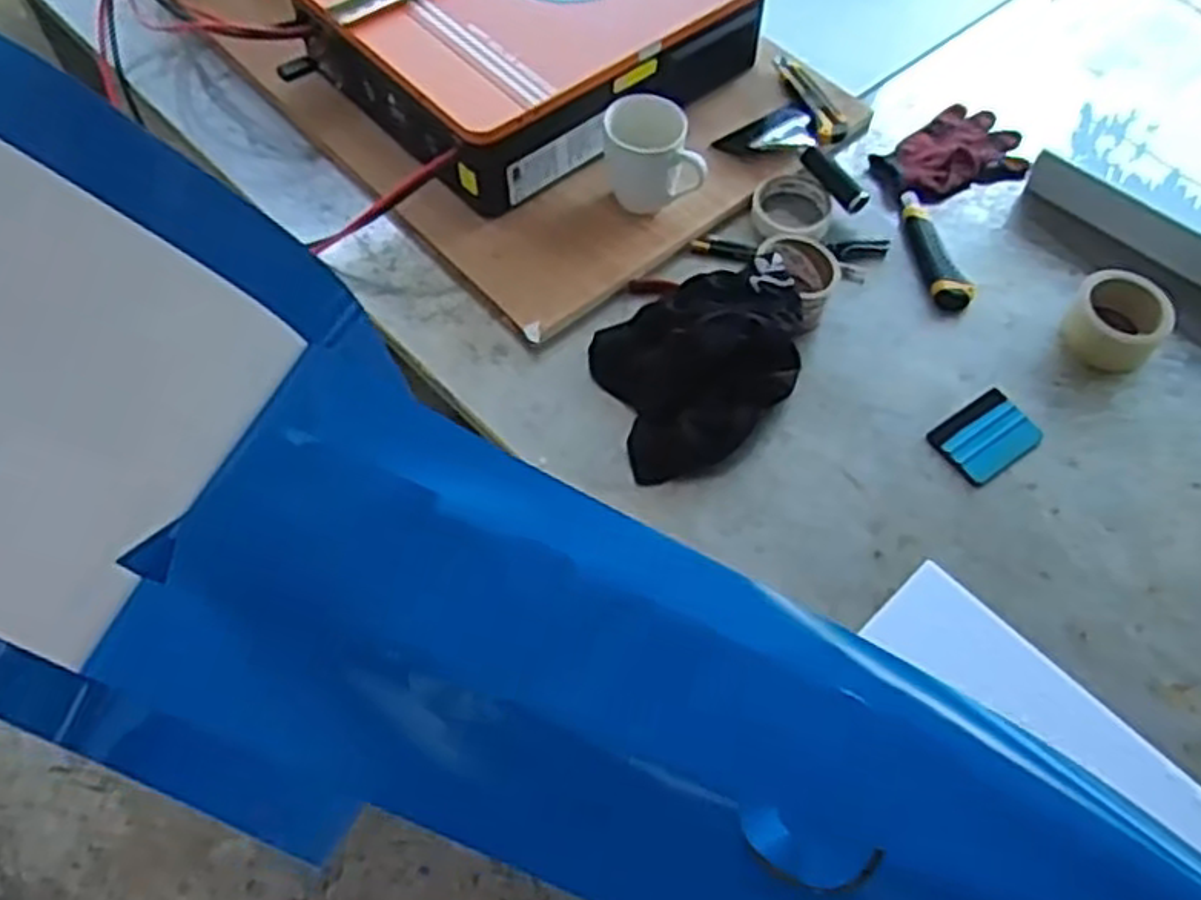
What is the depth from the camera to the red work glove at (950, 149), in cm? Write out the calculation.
Opposite edges: (873, 175), (1019, 133)
True span across the view: about 17.8 cm
Apparent span = sqrt((1019 - 873)^2 + (175 - 133)^2) = 152 px
Focal length: about 970 px
Distance = focal length * true span / apparent span = 970 * 17.8 / 152 = 113.6 cm
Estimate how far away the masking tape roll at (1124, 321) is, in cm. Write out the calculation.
Opposite edges: (1144, 276), (1093, 370)
True span across the view: about 11.0 cm
Apparent span = sqrt((1144 - 1093)^2 + (370 - 276)^2) = 107 px
Distance = focal length * true span / apparent span = 970 * 11.0 / 107 = 99.7 cm
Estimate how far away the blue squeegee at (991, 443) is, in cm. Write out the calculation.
Opposite edges: (950, 464), (1022, 410)
True span across the view: about 8.8 cm
Apparent span = sqrt((1022 - 950)^2 + (464 - 410)^2) = 90 px
Distance = focal length * true span / apparent span = 970 * 8.8 / 90 = 94.8 cm
